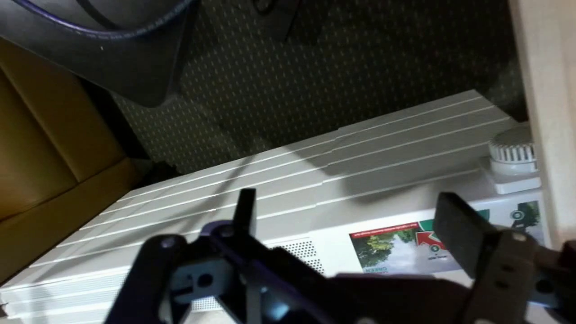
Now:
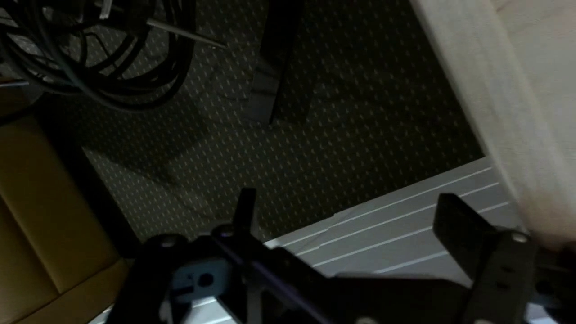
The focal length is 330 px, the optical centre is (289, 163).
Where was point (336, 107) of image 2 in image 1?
[347, 32]
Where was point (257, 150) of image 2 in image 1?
[266, 65]
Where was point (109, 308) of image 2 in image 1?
[120, 199]
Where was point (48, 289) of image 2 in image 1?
[68, 177]
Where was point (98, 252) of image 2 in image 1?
[106, 149]
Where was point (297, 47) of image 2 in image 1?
out of view
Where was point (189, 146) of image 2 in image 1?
[197, 54]
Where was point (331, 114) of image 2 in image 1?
[341, 38]
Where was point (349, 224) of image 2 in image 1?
[356, 136]
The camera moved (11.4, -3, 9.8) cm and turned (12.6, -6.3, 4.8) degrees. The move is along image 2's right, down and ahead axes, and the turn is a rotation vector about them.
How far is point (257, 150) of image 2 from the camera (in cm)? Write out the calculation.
Same point in image 1: (266, 65)
Lens distortion: small
Without the rotation = (266, 65) rotated by (-12.6, 6.3, -4.8) degrees = (298, 141)
Disparity in x = 298 - 257 = 41 px
Pixels from centre = 298 - 289 = 9 px
Depth = (focal length × move right - pixels from centre × move ahead) / disparity = (330 × 11.4 - 9 × 9.8) / 41 = (3762 - 88.2) / 41 = 3673.8 / 41 = 89.6 cm
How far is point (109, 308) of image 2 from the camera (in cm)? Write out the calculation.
Same point in image 1: (120, 199)
Lens distortion: small
Without the rotation = (120, 199) rotated by (-12.6, 6.3, -4.8) degrees = (163, 285)
Disparity in x = 163 - 109 = 54 px
Pixels from centre = 163 - 289 = -126 px
Depth = (focal length × move right - pixels from centre × move ahead) / disparity = (330 × 11.4 - (-126) × 9.8) / 54 = (3762 - (-1234.8)) / 54 = 4996.8 / 54 = 92.5 cm
